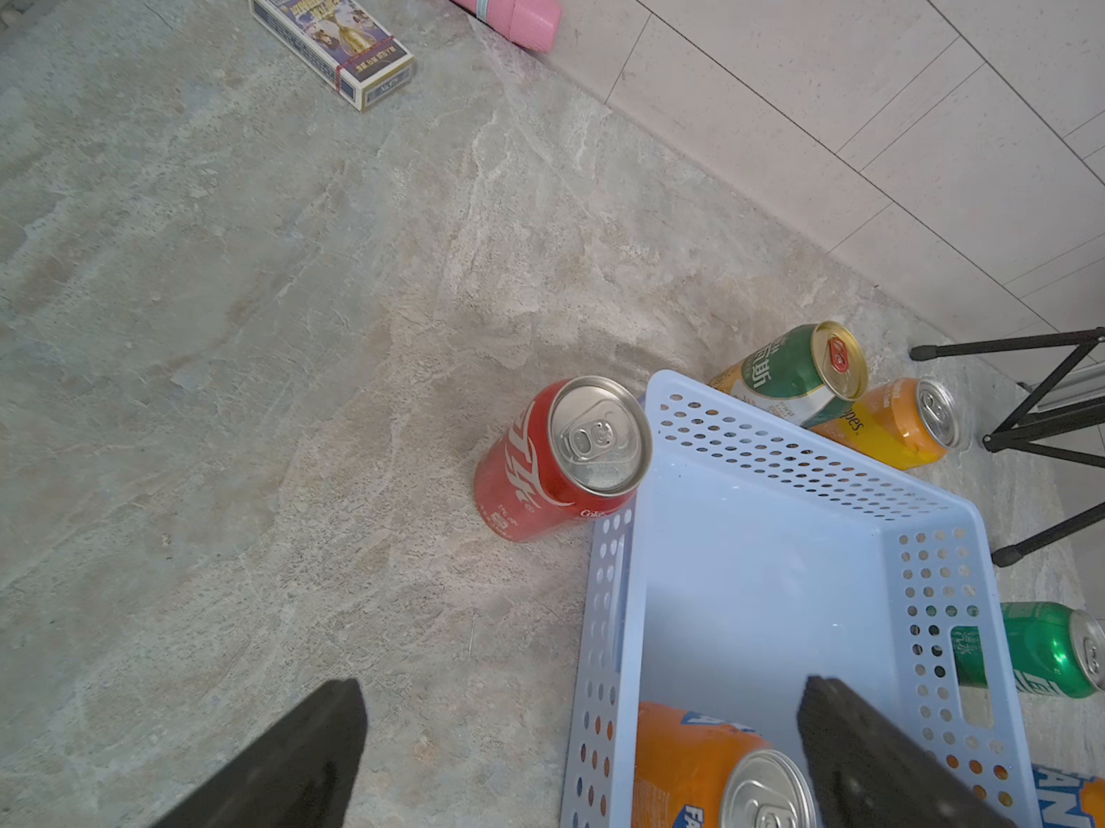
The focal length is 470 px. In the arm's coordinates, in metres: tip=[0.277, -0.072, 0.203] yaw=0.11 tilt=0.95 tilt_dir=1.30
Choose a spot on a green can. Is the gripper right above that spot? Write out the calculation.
Green can: pixel (804, 377)
Spot straight below the gripper: (422, 655)
Offset right in the image ≈ 0.203 m
Offset up in the image ≈ 0.152 m
Image right, in the arm's axes = (cos(yaw), sin(yaw)) = (cos(0.11), sin(0.11)) = (0.994, 0.110)
Image up, in the arm's axes = (-sin(yaw), cos(yaw)) = (-0.110, 0.994)
Move = offset right · image right + offset up · image up = 0.203 · (0.994, 0.110) + 0.152 · (-0.110, 0.994) = (0.185, 0.173) m
Goal = tip + move = (0.277, -0.072) + (0.185, 0.173) = (0.462, 0.101) m
Distance to move = √(0.185² + 0.173²) = 0.253 m
Lined up (within 0.02 m)? 0.253 ≥ 0.02, so no
